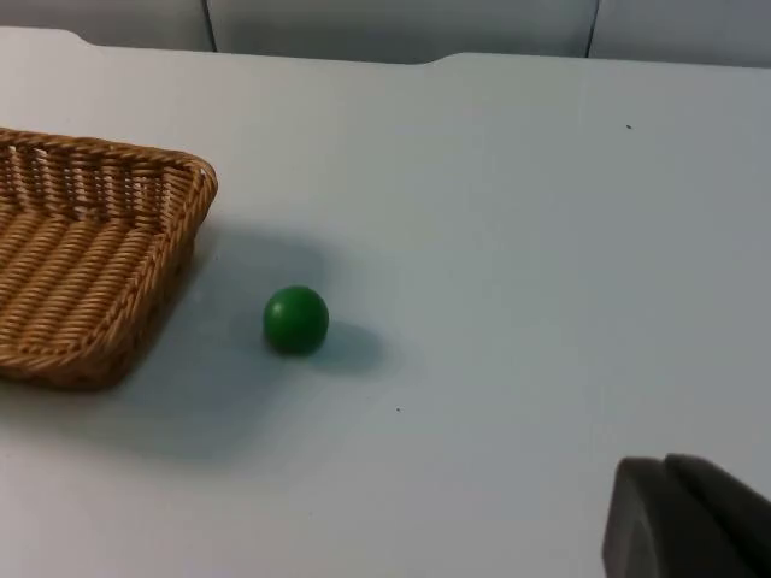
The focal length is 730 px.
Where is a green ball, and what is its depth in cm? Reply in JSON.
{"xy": [295, 318], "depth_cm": 47.1}
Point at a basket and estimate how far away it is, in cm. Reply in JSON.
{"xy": [100, 216], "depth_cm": 57.3}
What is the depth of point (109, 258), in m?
0.54
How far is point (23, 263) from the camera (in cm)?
54.3
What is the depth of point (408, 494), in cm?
42.6
